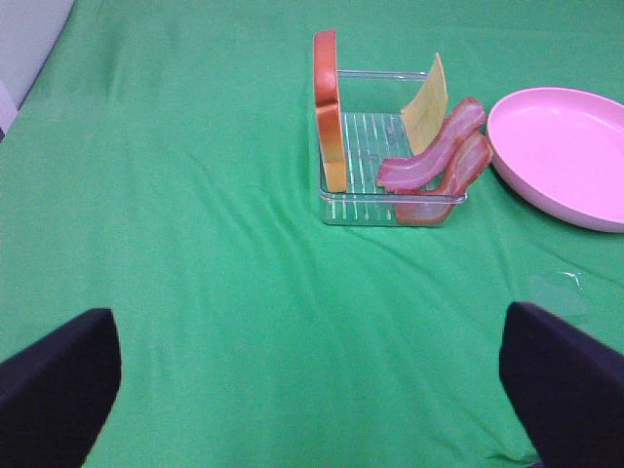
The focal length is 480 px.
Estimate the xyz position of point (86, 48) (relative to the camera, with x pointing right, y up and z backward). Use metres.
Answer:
(-0.289, 0.212, -0.628)

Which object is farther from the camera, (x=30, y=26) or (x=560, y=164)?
(x=30, y=26)

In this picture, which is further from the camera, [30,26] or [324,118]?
[30,26]

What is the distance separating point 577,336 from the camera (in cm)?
9.9

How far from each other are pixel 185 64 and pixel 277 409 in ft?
1.467

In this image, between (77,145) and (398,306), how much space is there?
0.369 metres

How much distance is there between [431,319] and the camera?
0.403 meters

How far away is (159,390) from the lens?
354 mm

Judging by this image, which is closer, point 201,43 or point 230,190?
point 230,190

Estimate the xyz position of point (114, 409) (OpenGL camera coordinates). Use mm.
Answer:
(-138, -140, -344)

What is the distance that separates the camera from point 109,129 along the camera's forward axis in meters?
0.532

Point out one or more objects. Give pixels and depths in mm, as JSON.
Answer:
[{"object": "green cloth", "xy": [196, 245], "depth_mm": 439}]

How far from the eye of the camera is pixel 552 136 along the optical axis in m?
0.558

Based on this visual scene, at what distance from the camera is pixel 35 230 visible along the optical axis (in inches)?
17.27

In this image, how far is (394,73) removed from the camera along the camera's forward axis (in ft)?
1.795

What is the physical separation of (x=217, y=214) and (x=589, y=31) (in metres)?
0.637

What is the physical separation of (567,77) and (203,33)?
496 millimetres

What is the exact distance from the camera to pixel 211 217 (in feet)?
1.510
